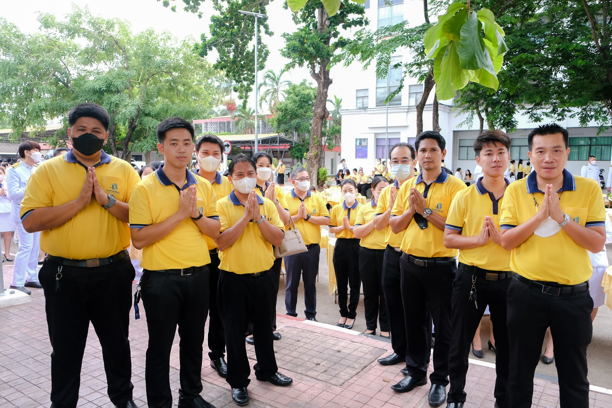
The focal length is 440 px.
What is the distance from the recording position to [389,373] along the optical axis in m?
4.02

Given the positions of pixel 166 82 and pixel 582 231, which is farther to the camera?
pixel 166 82

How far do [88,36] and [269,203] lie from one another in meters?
24.7

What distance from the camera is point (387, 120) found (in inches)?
1222

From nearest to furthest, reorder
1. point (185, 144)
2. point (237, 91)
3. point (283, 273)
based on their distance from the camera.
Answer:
point (185, 144) → point (283, 273) → point (237, 91)

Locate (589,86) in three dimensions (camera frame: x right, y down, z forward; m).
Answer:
(7.38, -3.05, 11.52)

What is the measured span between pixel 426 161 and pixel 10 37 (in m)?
25.7

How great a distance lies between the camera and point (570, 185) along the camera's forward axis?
9.31 ft

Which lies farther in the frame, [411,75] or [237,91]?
[237,91]

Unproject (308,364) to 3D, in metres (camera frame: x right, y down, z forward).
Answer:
(0.02, 1.52, 4.19)

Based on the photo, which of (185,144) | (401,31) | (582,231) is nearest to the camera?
(582,231)

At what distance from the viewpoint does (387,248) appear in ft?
14.5

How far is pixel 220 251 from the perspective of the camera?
3742mm

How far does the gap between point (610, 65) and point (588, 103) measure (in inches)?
66.0

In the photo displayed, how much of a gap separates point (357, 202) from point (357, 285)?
1149 millimetres

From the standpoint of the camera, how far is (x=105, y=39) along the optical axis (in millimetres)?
24359

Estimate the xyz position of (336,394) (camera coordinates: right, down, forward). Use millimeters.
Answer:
(250, 1557, 3613)

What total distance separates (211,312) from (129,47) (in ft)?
81.3

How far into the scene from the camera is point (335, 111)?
48906mm

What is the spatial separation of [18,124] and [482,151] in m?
25.8

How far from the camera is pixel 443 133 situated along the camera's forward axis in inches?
1268

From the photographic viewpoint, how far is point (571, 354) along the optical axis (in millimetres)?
2758

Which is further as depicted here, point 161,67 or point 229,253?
point 161,67
